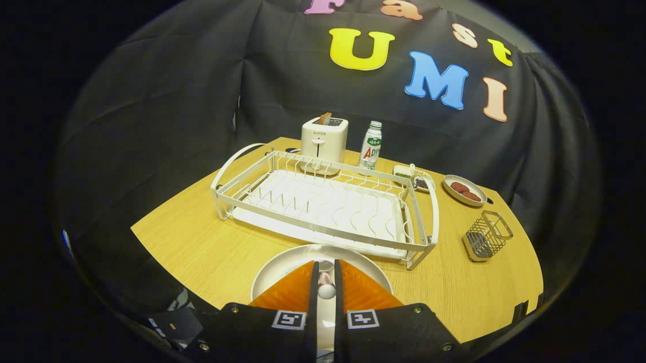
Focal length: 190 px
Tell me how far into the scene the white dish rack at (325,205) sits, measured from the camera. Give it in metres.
0.421
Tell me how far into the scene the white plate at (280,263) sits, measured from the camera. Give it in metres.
0.242
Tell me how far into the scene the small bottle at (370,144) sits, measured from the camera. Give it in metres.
0.524
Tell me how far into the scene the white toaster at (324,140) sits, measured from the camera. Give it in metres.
0.490
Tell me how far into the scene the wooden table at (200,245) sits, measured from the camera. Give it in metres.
0.278
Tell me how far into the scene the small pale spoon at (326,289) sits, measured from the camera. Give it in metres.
0.099
